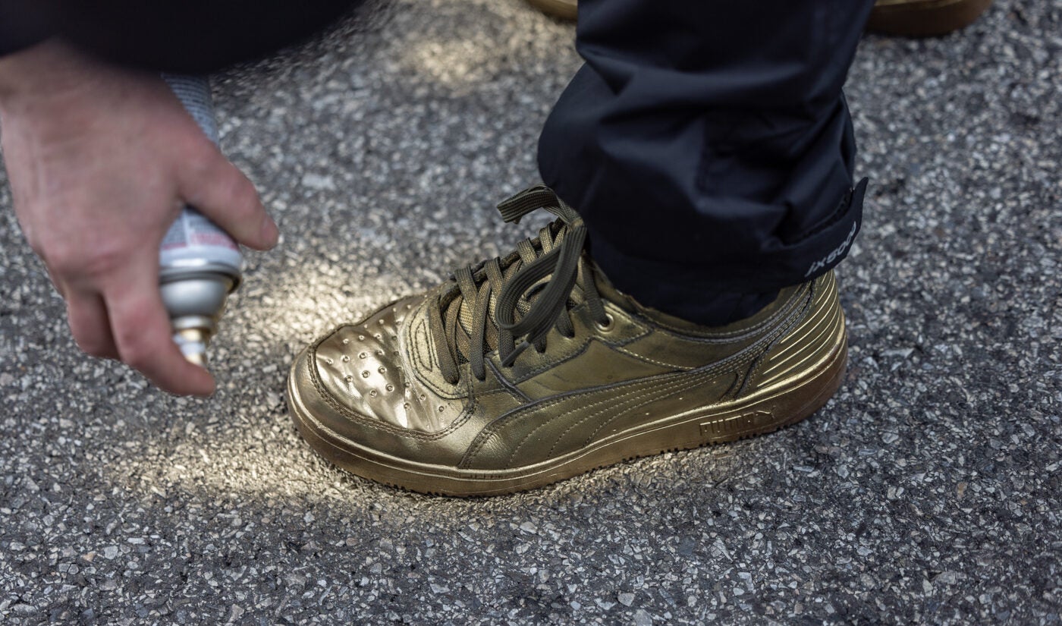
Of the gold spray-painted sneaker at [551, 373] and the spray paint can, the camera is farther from the gold spray-painted sneaker.
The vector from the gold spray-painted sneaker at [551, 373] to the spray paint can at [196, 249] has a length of 251 mm.
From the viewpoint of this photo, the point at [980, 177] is 896 mm away.
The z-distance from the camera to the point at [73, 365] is 817 mm.
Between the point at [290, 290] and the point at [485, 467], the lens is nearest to the point at [485, 467].
